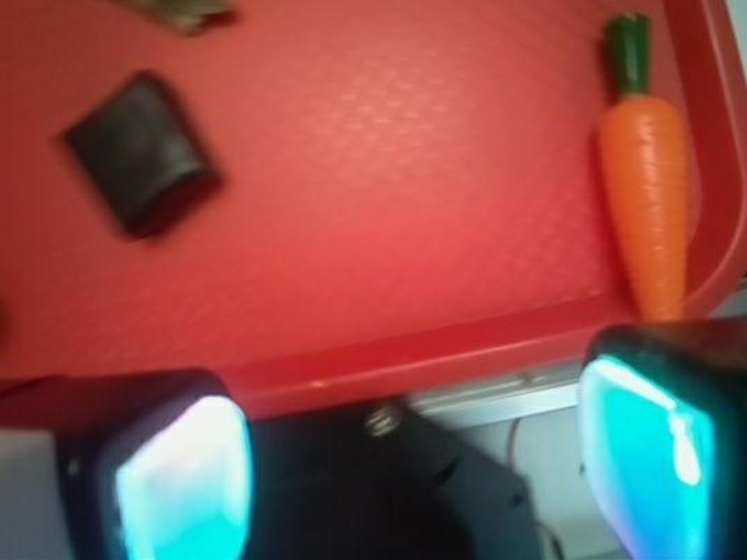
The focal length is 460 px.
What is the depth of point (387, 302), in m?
0.19
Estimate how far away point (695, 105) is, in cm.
18.4
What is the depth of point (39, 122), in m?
0.18
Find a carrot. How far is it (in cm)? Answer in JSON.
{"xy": [641, 131], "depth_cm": 16.8}
